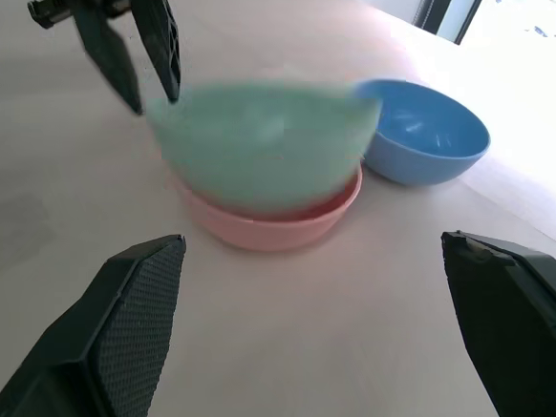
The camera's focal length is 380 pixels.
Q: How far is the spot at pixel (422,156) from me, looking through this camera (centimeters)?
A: 29.0
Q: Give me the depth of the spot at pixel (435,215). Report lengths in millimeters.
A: 313
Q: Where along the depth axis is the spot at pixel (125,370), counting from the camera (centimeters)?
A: 6.5
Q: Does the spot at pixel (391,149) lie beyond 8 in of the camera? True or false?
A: true
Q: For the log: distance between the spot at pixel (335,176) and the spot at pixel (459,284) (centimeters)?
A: 16.3
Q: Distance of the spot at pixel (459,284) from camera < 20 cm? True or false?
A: true
